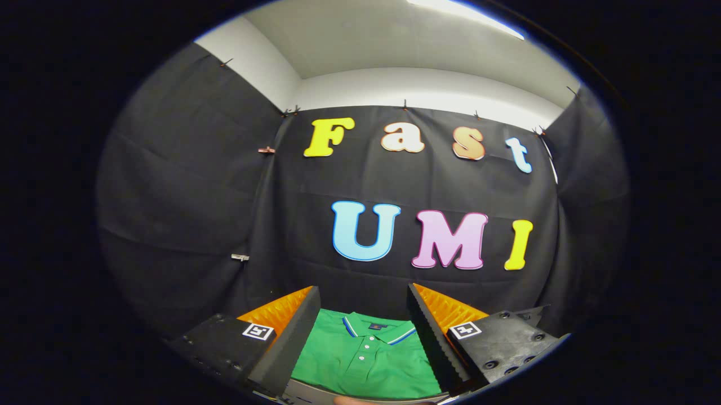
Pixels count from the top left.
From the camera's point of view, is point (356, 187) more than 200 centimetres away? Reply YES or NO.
NO
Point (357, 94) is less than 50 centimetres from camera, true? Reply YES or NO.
NO
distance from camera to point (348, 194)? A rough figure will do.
approximately 91 centimetres
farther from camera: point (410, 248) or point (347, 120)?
point (347, 120)
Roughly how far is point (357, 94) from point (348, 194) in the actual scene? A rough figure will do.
approximately 91 centimetres
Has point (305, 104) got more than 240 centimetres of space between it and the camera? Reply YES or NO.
NO
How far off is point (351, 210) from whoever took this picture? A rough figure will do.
approximately 89 centimetres
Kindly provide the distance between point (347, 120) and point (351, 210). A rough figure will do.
approximately 66 centimetres
